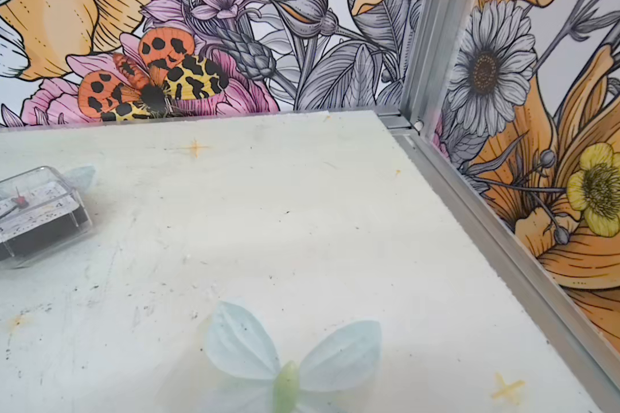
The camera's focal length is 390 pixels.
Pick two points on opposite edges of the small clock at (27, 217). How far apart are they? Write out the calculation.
Real size ≈ 5.9 cm
Edge pixels: (7, 178), (46, 253)
Size in the image = √((46 - 7)² + (253 - 178)²) = 85 px
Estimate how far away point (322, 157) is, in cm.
36.7
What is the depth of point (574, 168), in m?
0.313
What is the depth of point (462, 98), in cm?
43.4
